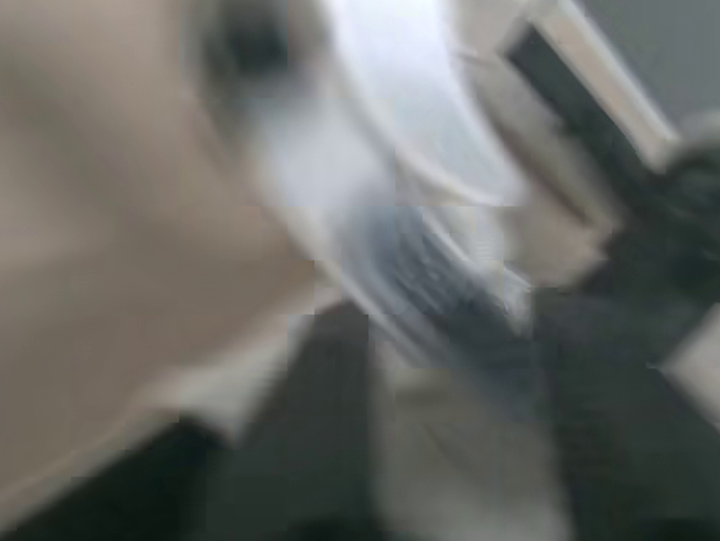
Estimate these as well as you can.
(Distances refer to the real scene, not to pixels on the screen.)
Query: How far off is point (176, 450) from point (7, 484)? Reply in plain English.
Result: Close to 3.8 centimeters.
Query: Distance of point (585, 193) from the lens? Reply in plain English.
Result: It's about 32.5 centimeters away.
Query: Find the distance between point (176, 450) and the camera. Reply in plain English.
Result: About 7.5 centimeters from the camera.
Query: Distance from camera: which is greater, point (512, 60) or point (7, 484)? Reply in plain English.
Result: That would be point (512, 60).
Query: Depth of point (653, 274) from the viewer? Reply in plain English.
Result: 18.9 centimeters, roughly.
Query: What depth does the camera see point (364, 44) at? Reply in plain English.
Result: 9.6 centimeters, roughly.
Query: What's the camera depth reading for point (229, 408)? Reply in plain English.
Result: It's 7.4 centimeters away.
